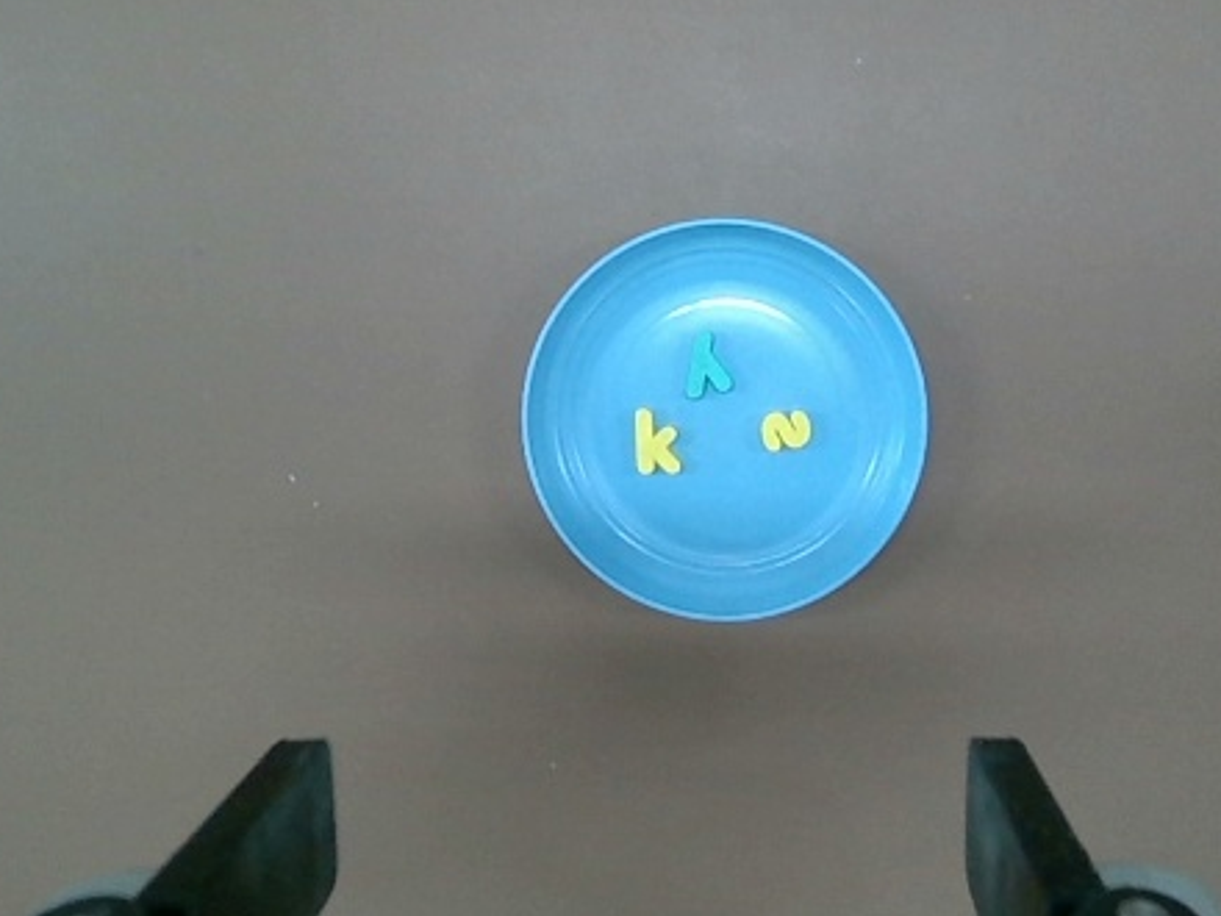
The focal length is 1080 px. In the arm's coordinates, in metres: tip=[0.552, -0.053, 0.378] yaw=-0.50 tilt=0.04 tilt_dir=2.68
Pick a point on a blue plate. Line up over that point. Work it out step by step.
Blue plate: at (722, 398)
Going straight down, the gripper lands at: (730, 412)
Error right in the picture ~ -0.003 m
Error up in the picture ~ 0.008 m
Picture right, in the arm's axes = (cos(yaw), sin(yaw)) = (cos(-0.50), sin(-0.50)) = (0.878, -0.479)
Picture up, in the arm's axes = (-sin(yaw), cos(yaw)) = (0.479, 0.878)
Move = error right * picture right + error up * picture up = -0.003 * (0.878, -0.479) + 0.008 * (0.479, 0.878) = (0.001, 0.008) m
Target = tip + move = (0.552, -0.053) + (0.001, 0.008) = (0.553, -0.045) m
Distance to move = sqrt(0.001**2 + 0.008**2) = 0.008 m
Lined up before moving (within 0.02 m)? 0.008 < 0.02, so yes
